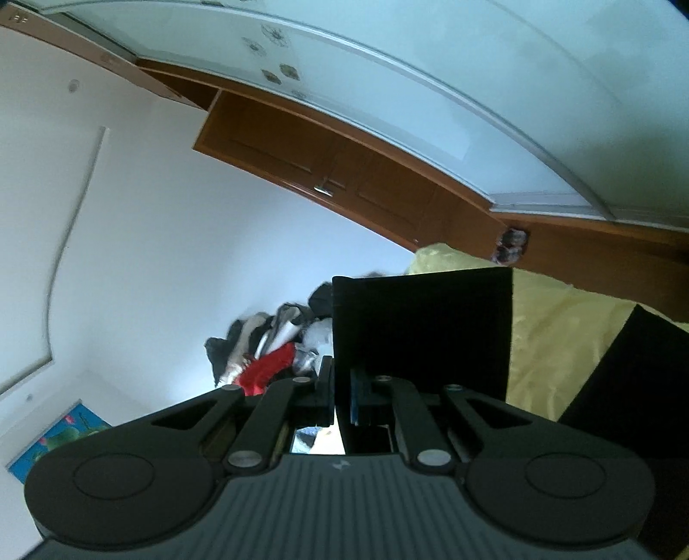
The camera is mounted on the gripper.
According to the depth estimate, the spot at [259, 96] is 1.20 meters from the camera.
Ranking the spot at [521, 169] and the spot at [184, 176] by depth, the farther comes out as the spot at [184, 176].
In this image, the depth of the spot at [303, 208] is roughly 2.39 meters.
